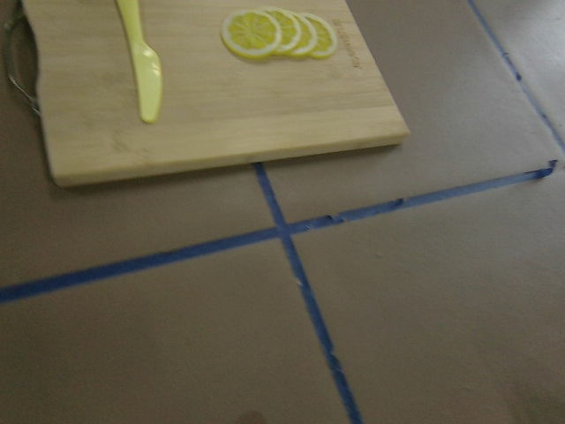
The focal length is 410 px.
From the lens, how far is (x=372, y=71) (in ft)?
1.480

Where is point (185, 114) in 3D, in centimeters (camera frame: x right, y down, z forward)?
(-8.1, -8.3, 34.2)

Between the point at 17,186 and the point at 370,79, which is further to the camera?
the point at 370,79

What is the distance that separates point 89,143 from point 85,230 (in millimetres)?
65

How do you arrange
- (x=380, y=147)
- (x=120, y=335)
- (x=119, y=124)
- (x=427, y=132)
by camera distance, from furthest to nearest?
(x=427, y=132) → (x=380, y=147) → (x=119, y=124) → (x=120, y=335)

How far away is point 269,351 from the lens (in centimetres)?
30.6

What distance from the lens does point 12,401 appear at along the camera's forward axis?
0.237 m

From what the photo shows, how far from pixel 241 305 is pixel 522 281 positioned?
316mm

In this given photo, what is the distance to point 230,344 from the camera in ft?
0.973

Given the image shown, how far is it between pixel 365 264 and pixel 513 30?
0.543 m

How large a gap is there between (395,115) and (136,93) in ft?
0.856

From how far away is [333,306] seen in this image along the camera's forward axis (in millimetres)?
340

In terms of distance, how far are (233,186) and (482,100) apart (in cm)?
38.9

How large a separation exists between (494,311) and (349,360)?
7.08 inches

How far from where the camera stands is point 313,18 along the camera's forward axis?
442mm

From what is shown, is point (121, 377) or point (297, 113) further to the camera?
point (297, 113)

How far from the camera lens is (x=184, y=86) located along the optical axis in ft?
1.156

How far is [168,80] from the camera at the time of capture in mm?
348

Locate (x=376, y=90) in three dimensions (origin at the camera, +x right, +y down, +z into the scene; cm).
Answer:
(10.1, -13.3, 44.2)

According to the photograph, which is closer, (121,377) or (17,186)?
(121,377)

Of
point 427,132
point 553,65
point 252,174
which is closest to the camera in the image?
point 252,174

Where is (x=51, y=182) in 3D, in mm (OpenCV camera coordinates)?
(-166, -23, 294)

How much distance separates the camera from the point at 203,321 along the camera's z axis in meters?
0.295
